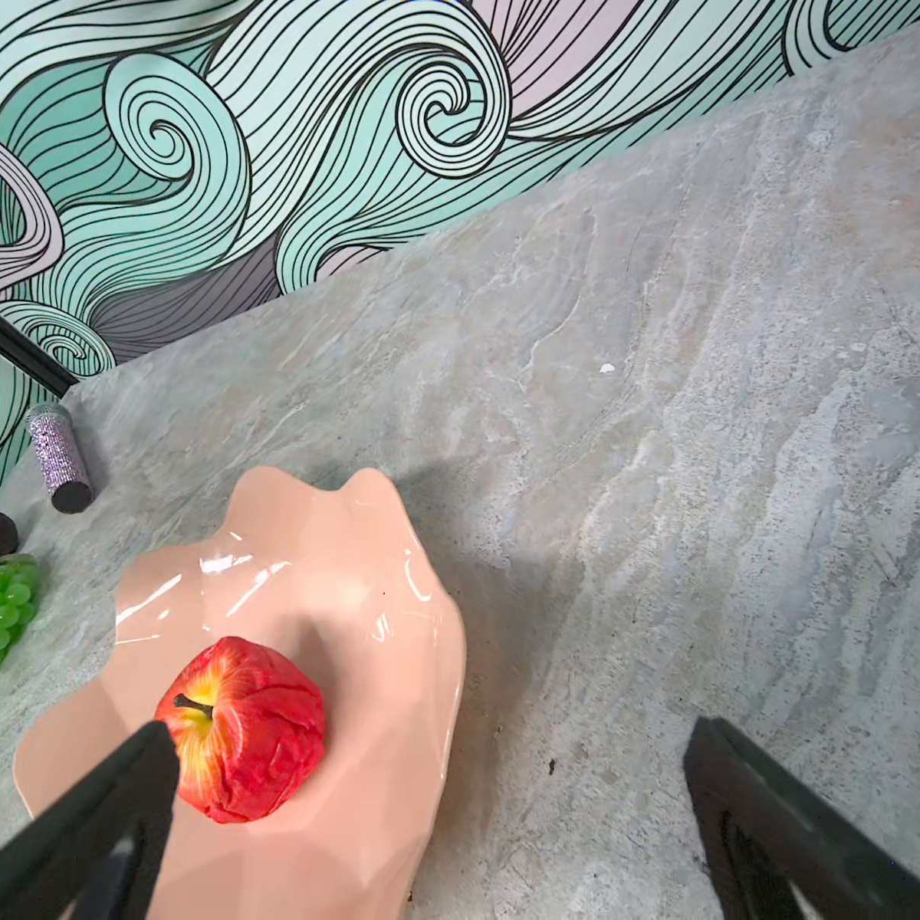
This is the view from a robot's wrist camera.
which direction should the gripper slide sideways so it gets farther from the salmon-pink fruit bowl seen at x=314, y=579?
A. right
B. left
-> A
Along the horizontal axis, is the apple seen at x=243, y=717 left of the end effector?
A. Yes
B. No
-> A
